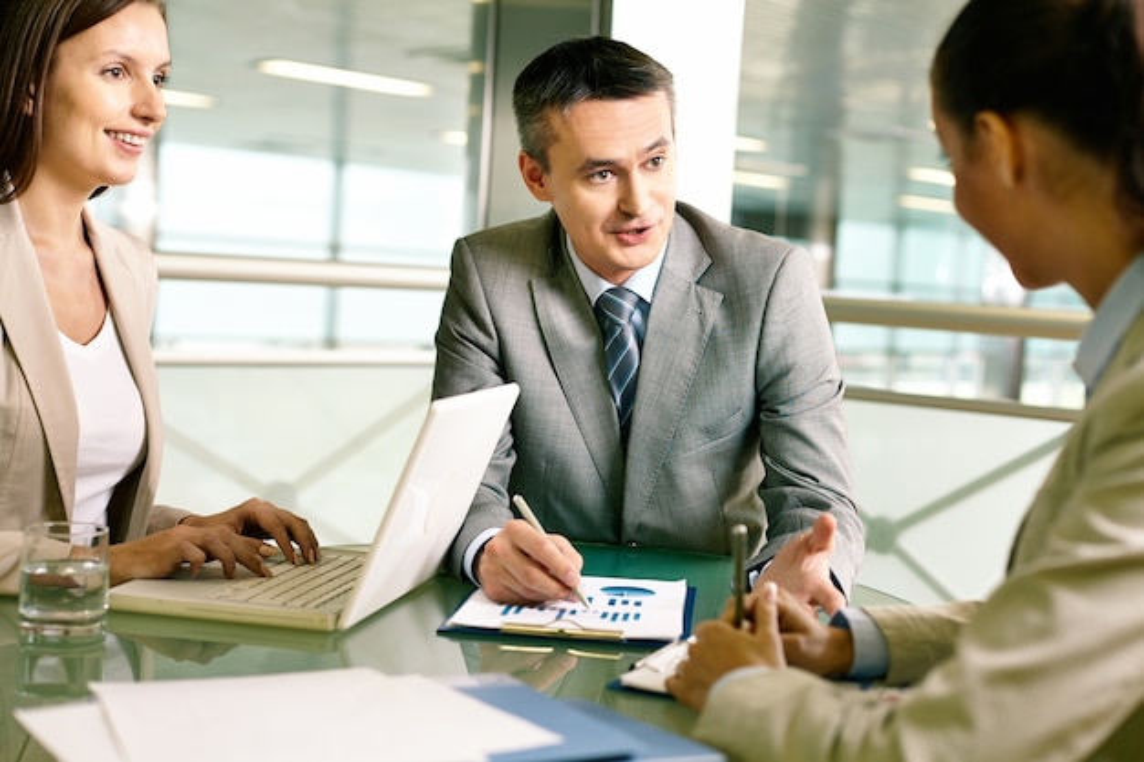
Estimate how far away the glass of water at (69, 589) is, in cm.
137.1
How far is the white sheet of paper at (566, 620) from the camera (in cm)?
154.6
